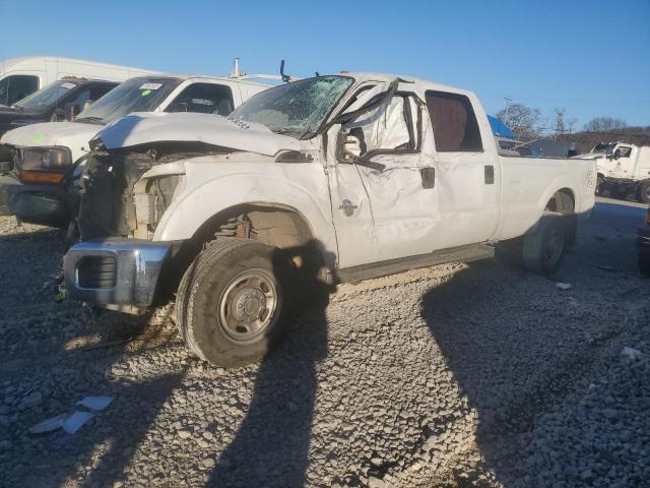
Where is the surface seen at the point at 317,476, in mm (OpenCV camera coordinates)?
(-37, 1138, 2375)

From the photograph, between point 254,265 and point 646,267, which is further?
point 646,267

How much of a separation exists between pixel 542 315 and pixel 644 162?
1942 cm

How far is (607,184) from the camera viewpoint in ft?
67.0

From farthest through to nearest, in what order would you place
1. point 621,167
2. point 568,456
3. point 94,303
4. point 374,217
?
point 621,167
point 374,217
point 94,303
point 568,456

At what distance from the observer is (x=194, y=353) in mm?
3203

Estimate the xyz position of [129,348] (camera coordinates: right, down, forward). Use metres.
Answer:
(-1.43, 0.76, 3.55)

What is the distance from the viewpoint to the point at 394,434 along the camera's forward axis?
2.72 metres

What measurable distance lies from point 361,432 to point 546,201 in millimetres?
4238

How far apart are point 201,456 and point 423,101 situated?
3.36 metres

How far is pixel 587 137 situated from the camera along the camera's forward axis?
35.3 meters

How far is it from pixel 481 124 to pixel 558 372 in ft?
8.69

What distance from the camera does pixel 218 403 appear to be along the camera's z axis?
293 centimetres

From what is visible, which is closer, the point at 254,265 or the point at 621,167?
the point at 254,265

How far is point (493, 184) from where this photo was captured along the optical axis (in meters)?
4.95

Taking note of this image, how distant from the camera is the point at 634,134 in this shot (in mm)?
32688

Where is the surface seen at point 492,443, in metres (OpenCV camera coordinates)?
(0.93, 1.11, 2.69)

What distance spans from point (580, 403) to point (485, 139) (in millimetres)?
2843

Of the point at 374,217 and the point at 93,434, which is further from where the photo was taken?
the point at 374,217

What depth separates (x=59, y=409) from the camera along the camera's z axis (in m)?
2.78

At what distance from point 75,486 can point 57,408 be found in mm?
737

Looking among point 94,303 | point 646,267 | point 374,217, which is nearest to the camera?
point 94,303

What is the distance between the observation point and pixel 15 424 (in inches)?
103
